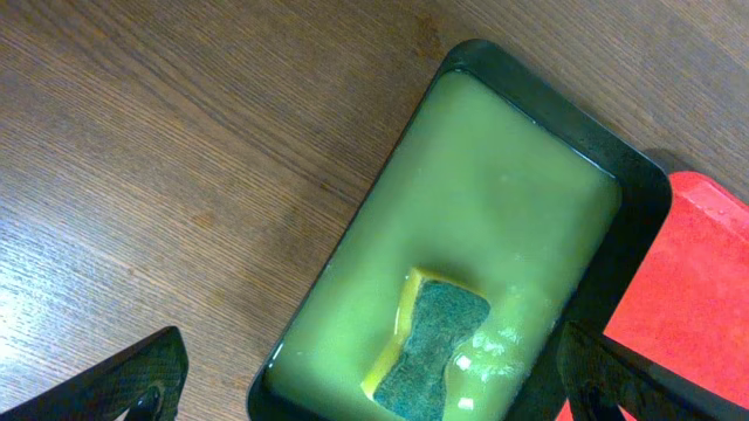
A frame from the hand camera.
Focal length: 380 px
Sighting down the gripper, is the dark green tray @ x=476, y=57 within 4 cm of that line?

no

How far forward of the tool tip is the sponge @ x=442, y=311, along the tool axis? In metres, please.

0.122 m

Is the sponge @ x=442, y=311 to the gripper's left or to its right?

right

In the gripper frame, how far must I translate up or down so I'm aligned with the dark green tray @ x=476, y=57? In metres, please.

0.053 m up

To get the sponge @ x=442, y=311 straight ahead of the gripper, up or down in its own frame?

down

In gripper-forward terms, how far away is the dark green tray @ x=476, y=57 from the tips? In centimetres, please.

19.3 cm

